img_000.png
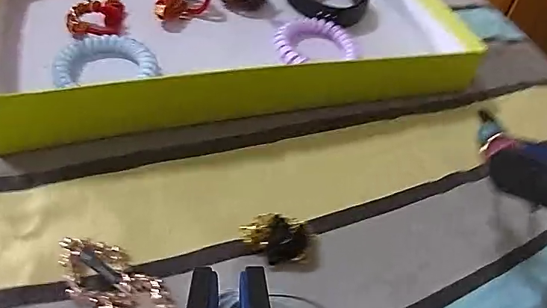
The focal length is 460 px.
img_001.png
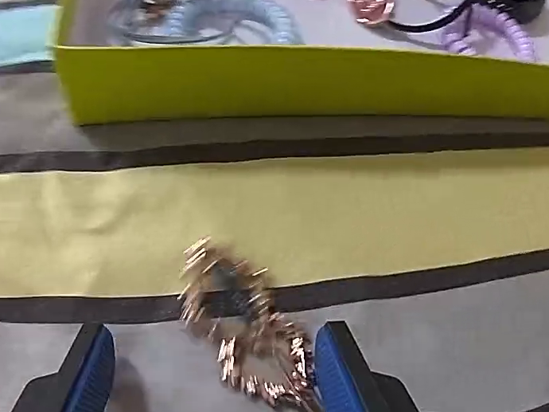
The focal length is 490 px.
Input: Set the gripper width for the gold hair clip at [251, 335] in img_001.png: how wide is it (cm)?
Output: Best guess: 2.2 centimetres.
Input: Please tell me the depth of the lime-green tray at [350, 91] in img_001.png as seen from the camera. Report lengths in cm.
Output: Somewhere near 15.9 centimetres.
